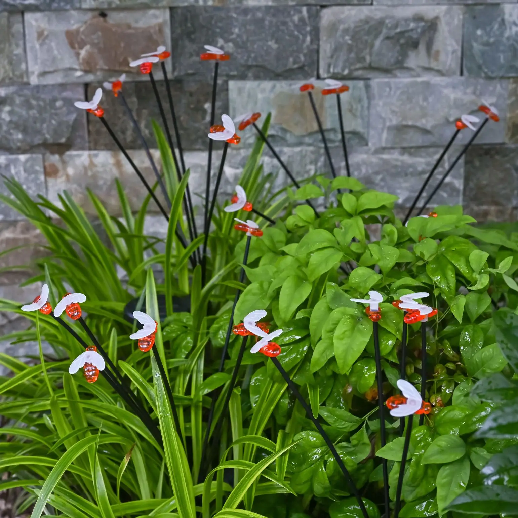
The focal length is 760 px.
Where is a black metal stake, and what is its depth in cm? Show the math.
Location: (223, 358)
Endpoints: (200, 480), (249, 235)
Apparent size = sqrt((249 - 200)^2 + (480 - 235)^2) = 250 px
True size: about 32.8 cm
Depth = focal length * true size / apparent size = 760 * 32.8 / 250 = 99.7 cm
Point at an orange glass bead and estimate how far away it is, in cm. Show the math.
Location: (214, 57)
Endpoints: (199, 56), (229, 57)
Apparent size = sqrt((229 - 199)^2 + (57 - 56)^2) = 30 px
True size: about 4.5 cm
Depth = focal length * true size / apparent size = 760 * 4.5 / 30 = 114.0 cm
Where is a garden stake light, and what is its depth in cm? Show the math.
Location: (375, 336)
Endpoints: (371, 291), (388, 516)
Apparent size = sqrt((388 - 371)^2 + (516 - 291)^2) = 226 px
True size: about 25.2 cm
Depth = focal length * true size / apparent size = 760 * 25.2 / 226 = 84.7 cm
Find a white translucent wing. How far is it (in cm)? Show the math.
Location: (266, 340)
Endpoints: (250, 352), (281, 329)
Apparent size = sqrt((281 - 250)^2 + (352 - 329)^2) = 39 px
True size: about 4.1 cm
Depth = focal length * true size / apparent size = 760 * 4.1 / 39 = 79.9 cm
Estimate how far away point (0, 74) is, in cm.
143.5
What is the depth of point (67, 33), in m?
1.413
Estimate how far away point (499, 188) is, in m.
1.532
